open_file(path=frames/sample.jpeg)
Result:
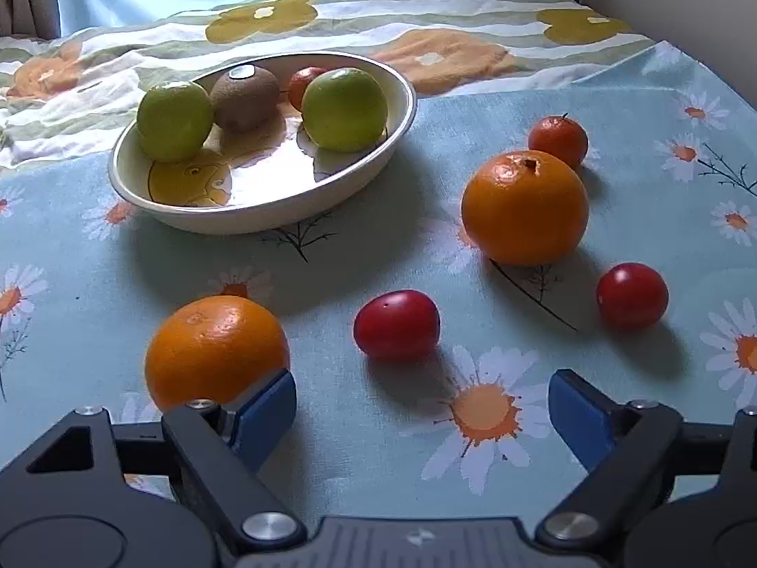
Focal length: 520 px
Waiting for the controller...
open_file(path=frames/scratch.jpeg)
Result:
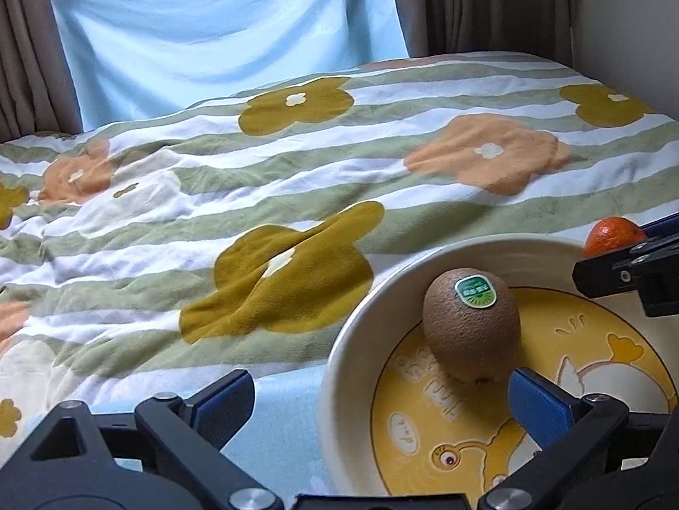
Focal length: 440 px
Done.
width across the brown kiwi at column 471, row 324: 49 mm
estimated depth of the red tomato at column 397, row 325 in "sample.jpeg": 203 mm
